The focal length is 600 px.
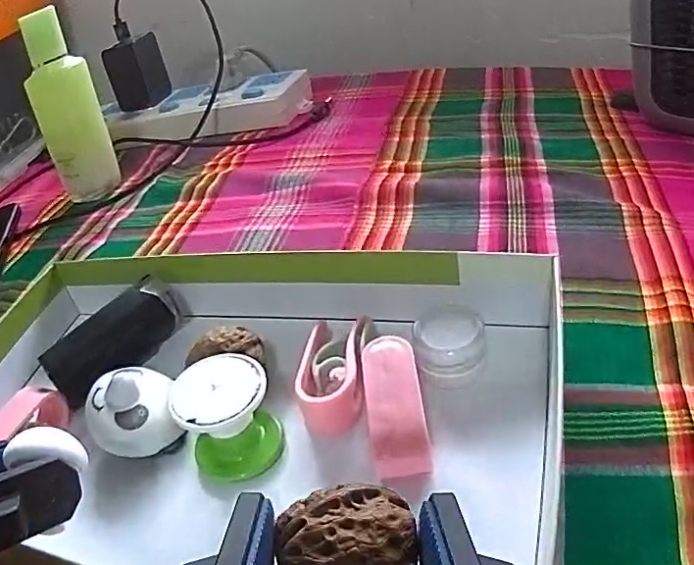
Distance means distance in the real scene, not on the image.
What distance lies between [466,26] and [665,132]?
276mm

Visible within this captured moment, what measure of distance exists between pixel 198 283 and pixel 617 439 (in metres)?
0.19

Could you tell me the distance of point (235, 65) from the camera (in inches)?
25.80

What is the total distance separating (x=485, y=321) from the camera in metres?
0.23

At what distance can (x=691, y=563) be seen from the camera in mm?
142

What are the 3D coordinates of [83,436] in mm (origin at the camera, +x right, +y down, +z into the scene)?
(-109, 62, 227)

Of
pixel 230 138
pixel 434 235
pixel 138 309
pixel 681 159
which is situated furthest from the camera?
pixel 230 138

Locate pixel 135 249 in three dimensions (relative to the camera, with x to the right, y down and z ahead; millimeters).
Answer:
(-127, -22, 348)

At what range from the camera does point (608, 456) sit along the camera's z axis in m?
0.18

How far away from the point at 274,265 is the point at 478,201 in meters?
0.13

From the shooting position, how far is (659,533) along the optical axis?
0.503 ft

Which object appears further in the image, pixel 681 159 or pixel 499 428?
pixel 681 159

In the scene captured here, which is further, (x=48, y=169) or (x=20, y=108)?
(x=20, y=108)

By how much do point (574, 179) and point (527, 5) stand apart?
320mm

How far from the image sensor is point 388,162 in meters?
0.38

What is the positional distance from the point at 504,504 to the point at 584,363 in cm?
7.1

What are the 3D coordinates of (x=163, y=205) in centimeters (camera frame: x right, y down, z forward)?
(-12.2, -5.4, 39.1)

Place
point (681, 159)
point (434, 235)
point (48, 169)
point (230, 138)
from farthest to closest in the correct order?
point (48, 169), point (230, 138), point (681, 159), point (434, 235)

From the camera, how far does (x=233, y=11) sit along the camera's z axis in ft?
2.03

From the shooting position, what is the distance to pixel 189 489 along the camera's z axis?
197 millimetres

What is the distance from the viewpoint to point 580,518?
164 millimetres

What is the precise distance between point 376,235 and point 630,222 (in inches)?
5.18

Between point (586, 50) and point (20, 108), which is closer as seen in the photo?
point (586, 50)
